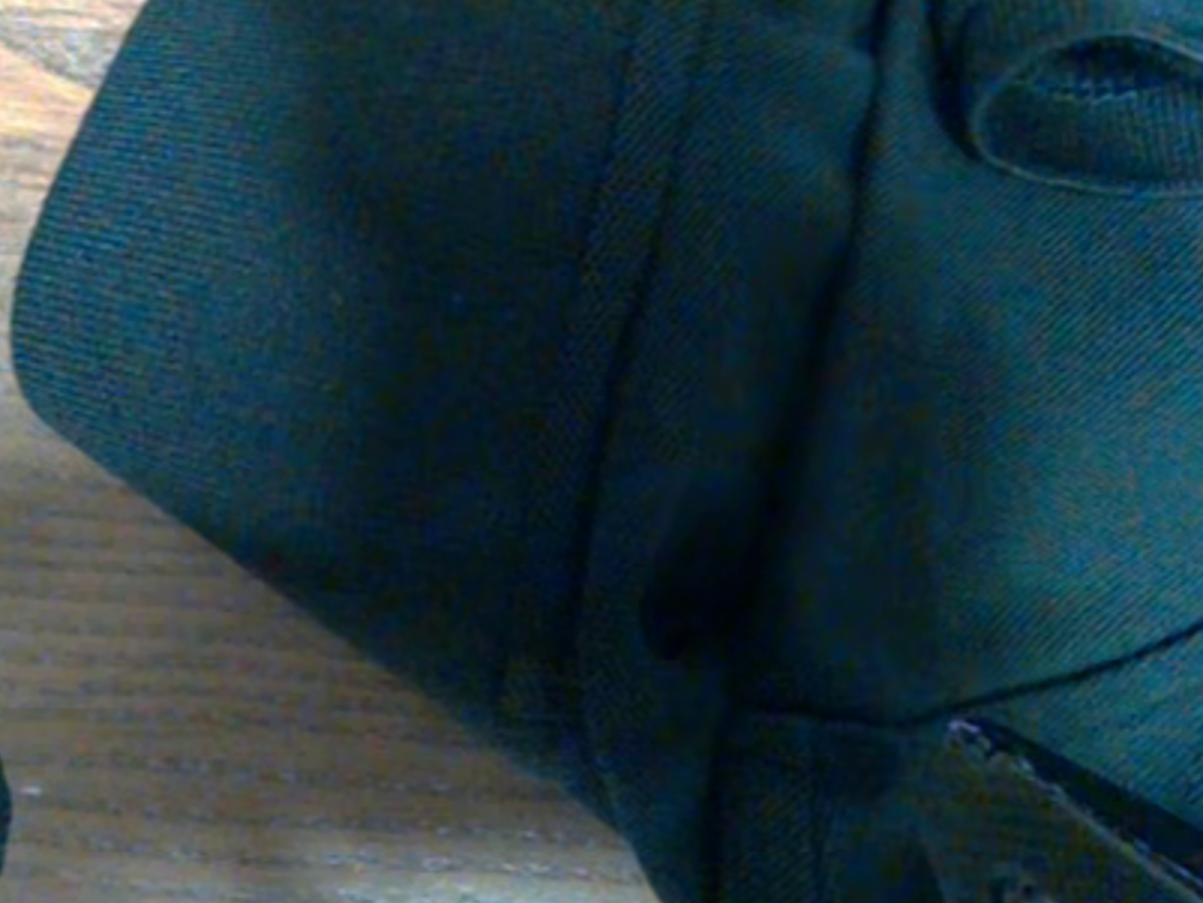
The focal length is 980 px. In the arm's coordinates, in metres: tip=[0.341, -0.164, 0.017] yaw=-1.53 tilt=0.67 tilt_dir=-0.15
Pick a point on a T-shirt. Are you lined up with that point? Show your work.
T-shirt: pixel (724, 283)
Going straight down, the gripper lands at: (429, 746)
Offset right in the picture ≈ 0.030 m
Offset up in the picture ≈ 0.054 m
Picture right, in the arm's axes = (cos(yaw), sin(yaw)) = (cos(-1.53), sin(-1.53)) = (0.041, -0.999)
Picture up, in the arm's axes = (-sin(yaw), cos(yaw)) = (0.999, 0.041)
Move = offset right · picture right + offset up · picture up = 0.030 · (0.041, -0.999) + 0.054 · (0.999, 0.041) = (0.055, -0.028) m
Target = tip + move = (0.341, -0.164) + (0.055, -0.028) = (0.396, -0.192) m
Length of the move = √(0.055² + (-0.028)²) = 0.062 m
Lined up (within 0.02 m)? 0.062 ≥ 0.02, so no
